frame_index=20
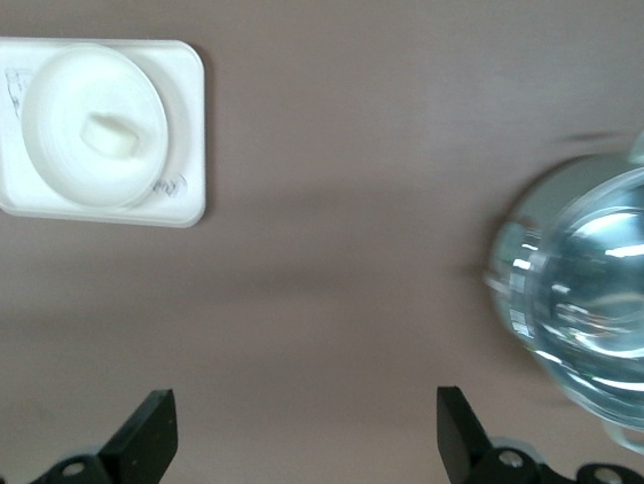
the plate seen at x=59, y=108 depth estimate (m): 0.570
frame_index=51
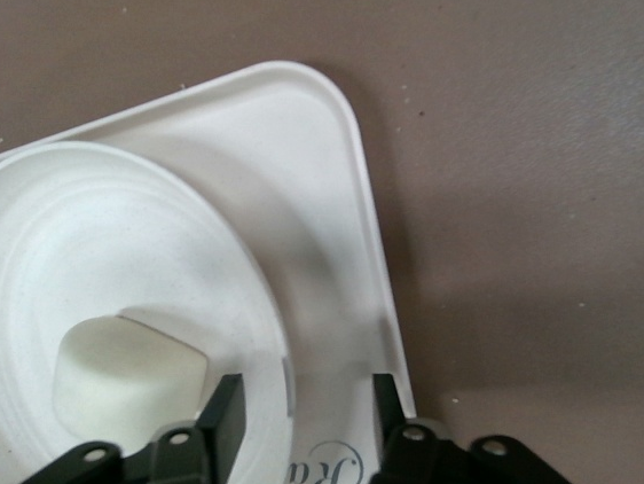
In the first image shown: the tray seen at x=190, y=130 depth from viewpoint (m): 0.543
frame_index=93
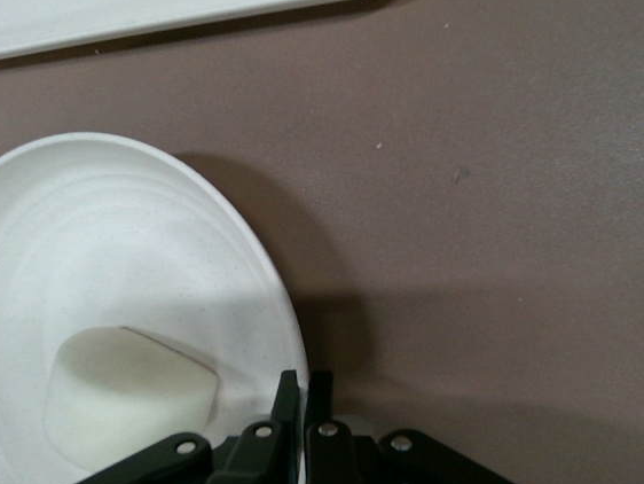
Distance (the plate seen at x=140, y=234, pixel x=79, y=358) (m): 0.052
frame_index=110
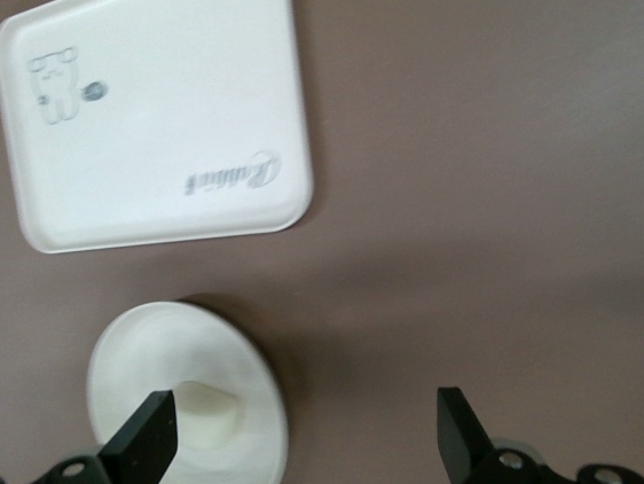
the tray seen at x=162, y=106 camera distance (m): 0.369
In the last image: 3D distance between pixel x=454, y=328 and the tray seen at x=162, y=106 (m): 0.290
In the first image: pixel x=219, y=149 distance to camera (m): 0.545
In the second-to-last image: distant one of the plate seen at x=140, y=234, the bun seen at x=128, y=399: plate
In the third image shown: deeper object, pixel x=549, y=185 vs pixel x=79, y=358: pixel x=79, y=358
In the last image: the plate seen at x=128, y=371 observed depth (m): 0.409
